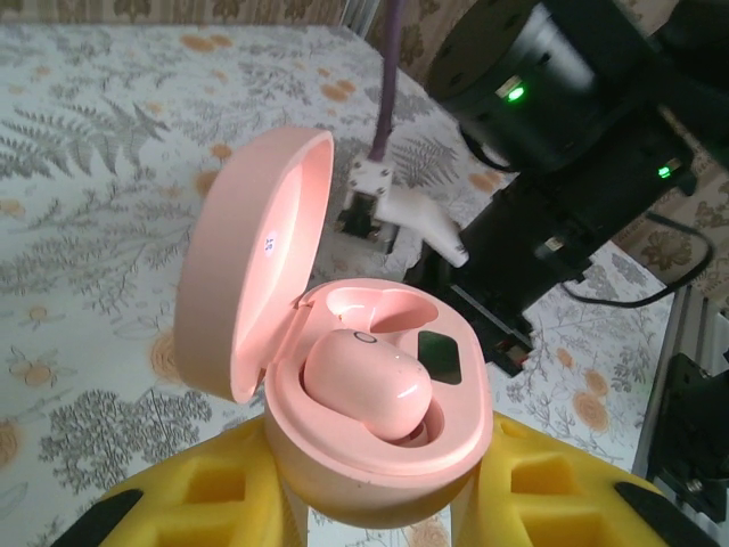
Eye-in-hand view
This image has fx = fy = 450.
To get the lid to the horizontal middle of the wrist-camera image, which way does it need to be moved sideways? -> right
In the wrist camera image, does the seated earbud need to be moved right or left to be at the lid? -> left
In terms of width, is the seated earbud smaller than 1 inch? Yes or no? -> yes
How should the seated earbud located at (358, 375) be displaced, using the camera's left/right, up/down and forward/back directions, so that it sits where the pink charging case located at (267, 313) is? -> 0.7 inches to the left / 0.3 inches up / 0.8 inches forward
